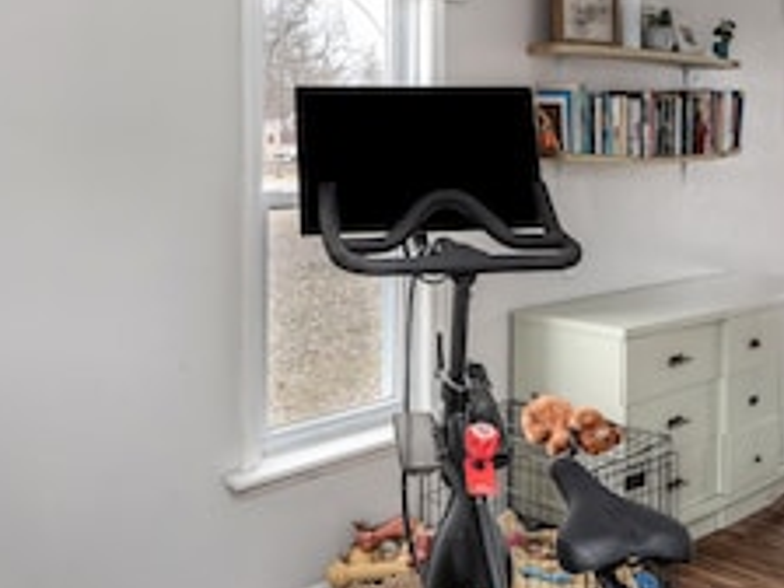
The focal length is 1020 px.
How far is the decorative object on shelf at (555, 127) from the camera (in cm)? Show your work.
Edge pixels: (554, 88), (554, 157)
True span ~ 23.1 cm
Span in pixels = 157 - 88 = 69 px
Distance from the camera = focal length * true span / span in pixels = 1020 * 23.1 / 69 = 341.5 cm
